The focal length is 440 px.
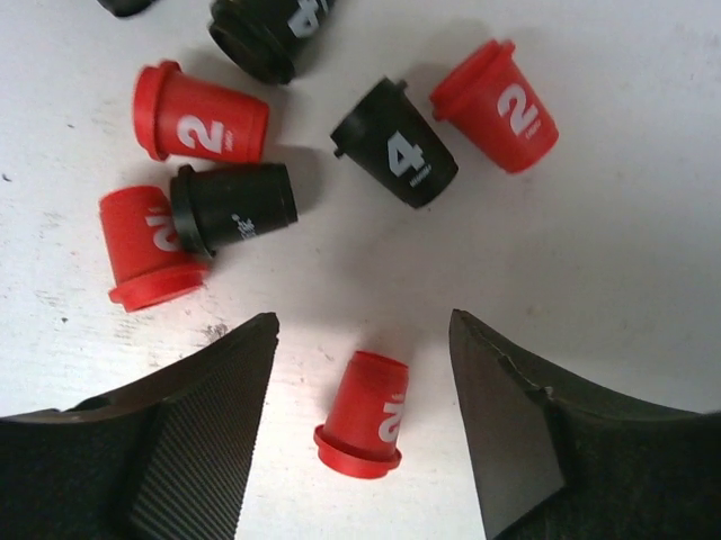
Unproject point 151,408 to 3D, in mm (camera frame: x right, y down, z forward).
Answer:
(-35, 22, 72)

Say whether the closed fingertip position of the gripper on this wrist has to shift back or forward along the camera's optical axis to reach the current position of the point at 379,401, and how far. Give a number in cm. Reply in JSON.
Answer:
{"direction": "forward", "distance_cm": 1.9}

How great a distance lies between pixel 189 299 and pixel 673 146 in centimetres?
21.3

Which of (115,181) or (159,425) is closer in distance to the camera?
(159,425)

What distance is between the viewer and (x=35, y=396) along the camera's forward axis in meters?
0.198

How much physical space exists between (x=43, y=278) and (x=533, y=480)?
207 millimetres

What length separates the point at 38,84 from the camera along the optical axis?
18.1 centimetres

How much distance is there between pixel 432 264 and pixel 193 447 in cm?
12.7

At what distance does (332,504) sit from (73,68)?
21.9 cm

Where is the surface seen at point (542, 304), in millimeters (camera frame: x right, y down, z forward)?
(77, 14, 189)

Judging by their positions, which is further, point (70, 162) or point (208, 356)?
point (70, 162)

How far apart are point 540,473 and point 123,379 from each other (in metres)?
0.185

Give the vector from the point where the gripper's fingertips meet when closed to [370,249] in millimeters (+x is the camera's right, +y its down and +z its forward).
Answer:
(8, -28, 38)

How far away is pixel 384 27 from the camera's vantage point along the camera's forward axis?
0.576ft

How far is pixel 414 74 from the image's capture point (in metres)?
0.178

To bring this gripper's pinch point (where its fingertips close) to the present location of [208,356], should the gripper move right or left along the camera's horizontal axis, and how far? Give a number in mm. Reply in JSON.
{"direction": "left", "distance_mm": 31}

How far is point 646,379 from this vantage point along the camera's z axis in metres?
0.193

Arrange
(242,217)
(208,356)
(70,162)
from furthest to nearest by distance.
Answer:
(70,162) > (242,217) > (208,356)

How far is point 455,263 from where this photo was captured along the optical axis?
7.38 inches

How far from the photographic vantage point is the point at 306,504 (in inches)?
7.97

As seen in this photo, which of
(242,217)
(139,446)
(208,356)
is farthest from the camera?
(242,217)

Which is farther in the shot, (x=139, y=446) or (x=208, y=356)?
(x=208, y=356)

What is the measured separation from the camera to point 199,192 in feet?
0.512

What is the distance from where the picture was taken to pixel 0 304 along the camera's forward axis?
19.3 centimetres

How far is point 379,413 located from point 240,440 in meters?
0.069

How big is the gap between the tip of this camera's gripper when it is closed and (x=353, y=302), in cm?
4.2

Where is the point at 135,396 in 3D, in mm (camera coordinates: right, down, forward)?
(-42, 23, 81)
